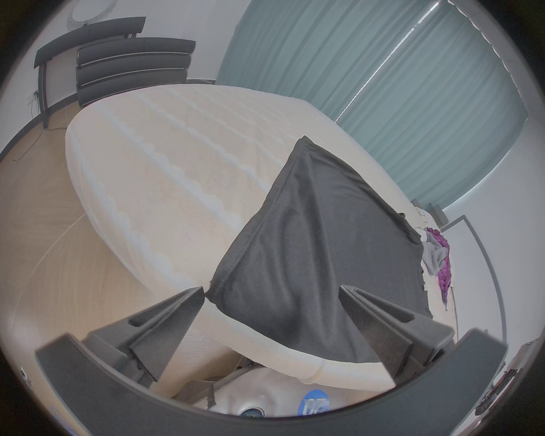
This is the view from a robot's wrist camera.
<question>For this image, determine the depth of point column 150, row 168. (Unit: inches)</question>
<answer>5.1 in</answer>
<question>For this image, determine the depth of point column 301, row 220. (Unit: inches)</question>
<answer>7.3 in</answer>
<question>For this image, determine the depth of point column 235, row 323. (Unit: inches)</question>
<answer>4.1 in</answer>
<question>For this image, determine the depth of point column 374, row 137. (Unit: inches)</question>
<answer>46.8 in</answer>
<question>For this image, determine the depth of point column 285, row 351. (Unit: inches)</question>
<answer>4.2 in</answer>
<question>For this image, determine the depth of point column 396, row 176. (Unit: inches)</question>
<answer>50.7 in</answer>
